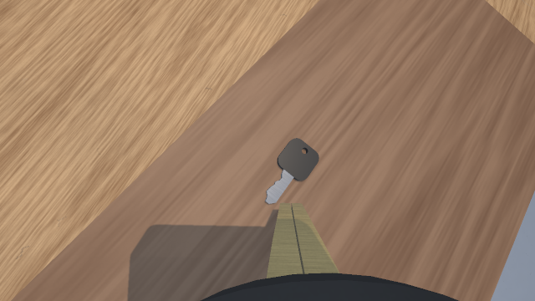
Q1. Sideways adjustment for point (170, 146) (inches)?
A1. It comes to 2.7 in left.

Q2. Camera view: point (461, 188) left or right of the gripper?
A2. My answer: right.

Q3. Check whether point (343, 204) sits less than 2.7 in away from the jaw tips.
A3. Yes.

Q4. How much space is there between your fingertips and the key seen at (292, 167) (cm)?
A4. I estimate 2.7 cm.

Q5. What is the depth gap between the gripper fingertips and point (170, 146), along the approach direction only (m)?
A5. Roughly 0.022 m ahead of the tips.

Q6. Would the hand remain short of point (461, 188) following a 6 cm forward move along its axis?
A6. No.

